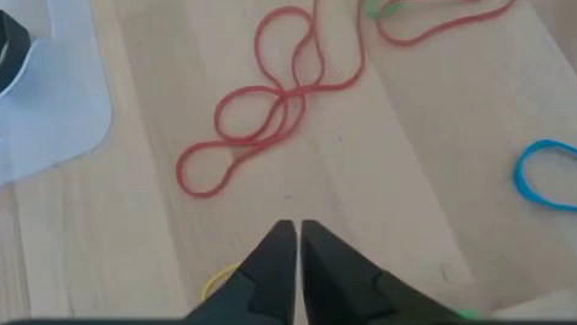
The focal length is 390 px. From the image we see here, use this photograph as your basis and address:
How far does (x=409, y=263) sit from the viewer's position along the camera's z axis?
19.8 cm

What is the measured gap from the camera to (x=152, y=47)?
25.7 cm

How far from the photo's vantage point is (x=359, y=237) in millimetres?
204

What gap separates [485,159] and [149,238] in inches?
7.29

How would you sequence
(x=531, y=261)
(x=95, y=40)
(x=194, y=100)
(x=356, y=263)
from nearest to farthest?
(x=356, y=263) → (x=531, y=261) → (x=194, y=100) → (x=95, y=40)

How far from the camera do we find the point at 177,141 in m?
0.23

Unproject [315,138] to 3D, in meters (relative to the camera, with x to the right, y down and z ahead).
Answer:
(0.015, -0.013, 0.224)

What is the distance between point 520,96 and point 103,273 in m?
0.25

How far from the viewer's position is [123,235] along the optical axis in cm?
22.0

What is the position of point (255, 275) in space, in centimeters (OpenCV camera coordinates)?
(-0.6, 2.1, 7.1)

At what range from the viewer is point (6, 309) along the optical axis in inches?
8.45

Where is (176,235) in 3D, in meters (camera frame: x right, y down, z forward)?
(-0.063, 0.041, 0.216)

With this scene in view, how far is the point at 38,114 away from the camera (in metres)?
0.25

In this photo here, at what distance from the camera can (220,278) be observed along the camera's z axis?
0.21 meters

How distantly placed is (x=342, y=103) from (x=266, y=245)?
15.5cm

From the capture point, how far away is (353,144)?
0.22 meters

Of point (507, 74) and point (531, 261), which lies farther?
point (507, 74)

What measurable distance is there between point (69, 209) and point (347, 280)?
0.21 meters

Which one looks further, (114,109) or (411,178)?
(114,109)

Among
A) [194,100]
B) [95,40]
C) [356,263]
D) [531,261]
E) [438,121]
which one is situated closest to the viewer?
[356,263]

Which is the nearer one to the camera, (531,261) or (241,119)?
(531,261)

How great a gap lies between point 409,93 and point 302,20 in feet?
0.27
